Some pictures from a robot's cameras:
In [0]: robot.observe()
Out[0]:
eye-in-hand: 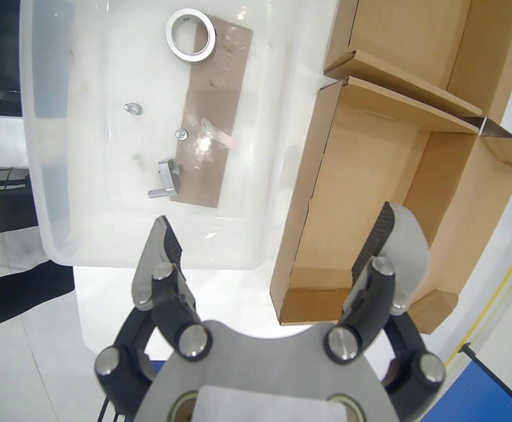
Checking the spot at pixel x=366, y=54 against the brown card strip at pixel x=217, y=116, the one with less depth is the spot at pixel x=366, y=54.
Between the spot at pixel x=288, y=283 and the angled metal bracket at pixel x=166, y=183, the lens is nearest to the angled metal bracket at pixel x=166, y=183.
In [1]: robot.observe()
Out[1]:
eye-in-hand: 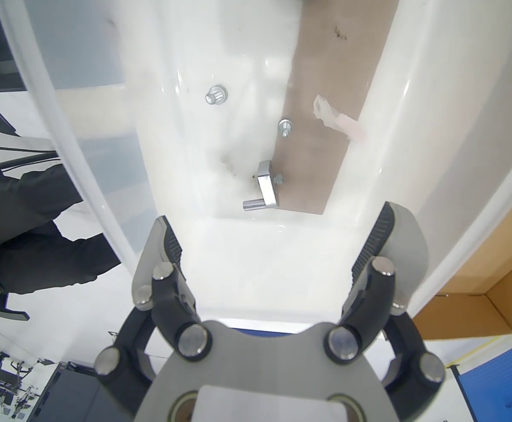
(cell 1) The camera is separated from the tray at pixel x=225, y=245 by 255 mm.
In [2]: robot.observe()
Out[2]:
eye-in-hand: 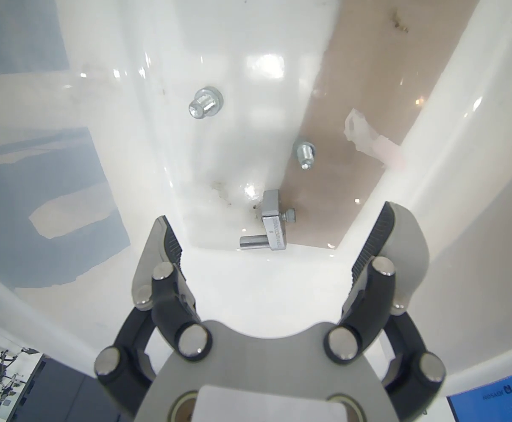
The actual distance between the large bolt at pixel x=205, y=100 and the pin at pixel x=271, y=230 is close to 80 mm.
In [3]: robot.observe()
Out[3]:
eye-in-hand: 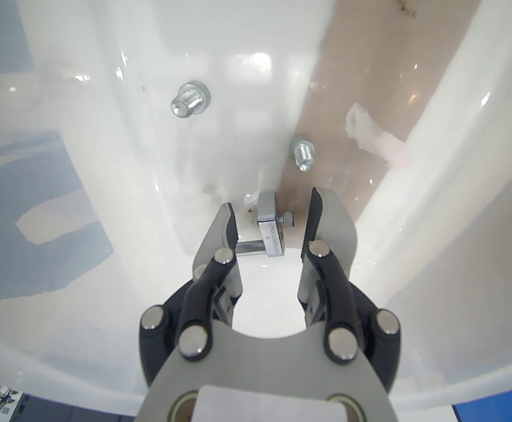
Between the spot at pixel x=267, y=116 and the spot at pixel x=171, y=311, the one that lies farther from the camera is the spot at pixel x=267, y=116.
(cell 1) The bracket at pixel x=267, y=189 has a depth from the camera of 170 mm.
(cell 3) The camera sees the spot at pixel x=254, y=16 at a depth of 71 mm.
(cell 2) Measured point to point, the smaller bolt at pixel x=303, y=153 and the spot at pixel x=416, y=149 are 70 mm apart.
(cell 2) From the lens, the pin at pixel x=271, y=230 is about 127 mm away.
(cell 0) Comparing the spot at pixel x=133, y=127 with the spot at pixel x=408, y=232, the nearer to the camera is the spot at pixel x=408, y=232.
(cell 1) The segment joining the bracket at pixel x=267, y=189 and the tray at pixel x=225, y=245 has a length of 114 mm.
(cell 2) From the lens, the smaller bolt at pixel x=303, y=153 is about 109 mm away.
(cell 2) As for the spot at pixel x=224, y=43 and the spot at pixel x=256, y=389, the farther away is the spot at pixel x=224, y=43.
